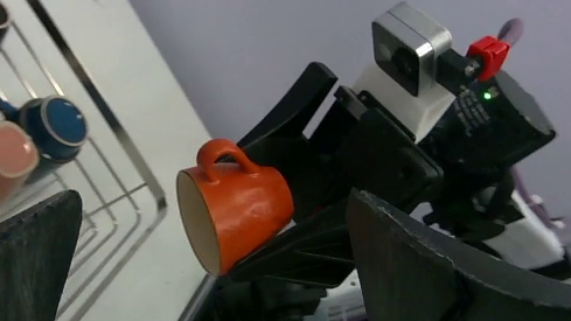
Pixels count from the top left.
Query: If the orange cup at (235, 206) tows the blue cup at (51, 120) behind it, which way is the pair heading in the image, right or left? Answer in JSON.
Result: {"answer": "right"}
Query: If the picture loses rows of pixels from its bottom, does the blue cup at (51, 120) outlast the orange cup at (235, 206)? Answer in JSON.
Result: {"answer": "yes"}
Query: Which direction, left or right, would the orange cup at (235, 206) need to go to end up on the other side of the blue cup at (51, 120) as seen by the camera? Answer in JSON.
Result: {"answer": "left"}
